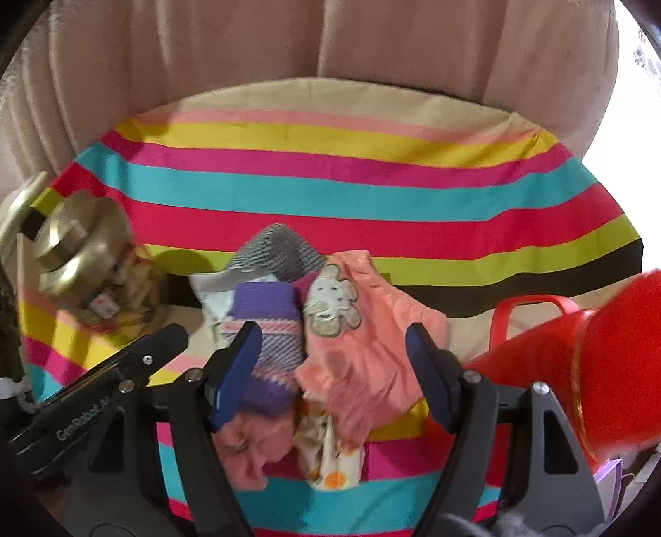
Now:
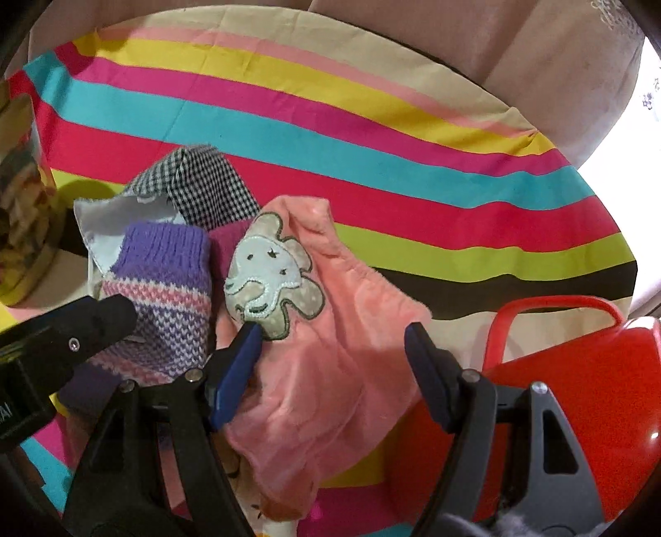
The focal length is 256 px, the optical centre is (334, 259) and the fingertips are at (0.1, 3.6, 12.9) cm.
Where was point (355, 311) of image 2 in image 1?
[394, 320]
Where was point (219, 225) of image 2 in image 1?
[299, 277]
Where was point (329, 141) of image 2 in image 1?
[364, 188]
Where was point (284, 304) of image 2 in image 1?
[340, 317]
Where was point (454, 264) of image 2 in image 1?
[476, 272]
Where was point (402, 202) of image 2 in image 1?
[429, 228]
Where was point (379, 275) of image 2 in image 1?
[406, 295]
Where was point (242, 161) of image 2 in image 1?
[301, 219]
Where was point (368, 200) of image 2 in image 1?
[402, 232]
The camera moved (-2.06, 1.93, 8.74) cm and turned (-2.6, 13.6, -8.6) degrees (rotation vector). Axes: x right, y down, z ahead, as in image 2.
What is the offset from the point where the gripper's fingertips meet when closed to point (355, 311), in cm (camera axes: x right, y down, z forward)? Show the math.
Same point in image 1: (394, 320)
Lens distortion: too large to triangulate
Depth by eye: about 14.3 cm
Right of the camera = (x - centre x) * depth / focal length = (355 - 334) * 14.3 / 256 = 1.2 cm
Down from the camera = (y - centre y) * depth / focal length = (311 - 259) * 14.3 / 256 = 2.9 cm
From the fingertips = (right, down, depth) - fingertips = (1.2, 2.9, 14.3) - (0.1, 3.6, 12.9) = (1.1, -0.7, 1.4) cm
Between the fingers? maybe
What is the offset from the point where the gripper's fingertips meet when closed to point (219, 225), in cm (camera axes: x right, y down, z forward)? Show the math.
Same point in image 1: (299, 277)
Lens distortion: too large to triangulate
Depth by eye: about 15.4 cm
Right of the camera: about -7.5 cm
Down from the camera: about -2.2 cm
From the fingertips = (right, down, depth) - fingertips = (-7.5, -2.2, 15.4) - (0.1, 3.6, 12.9) = (-7.6, -5.8, 2.5) cm
Between the fingers? no
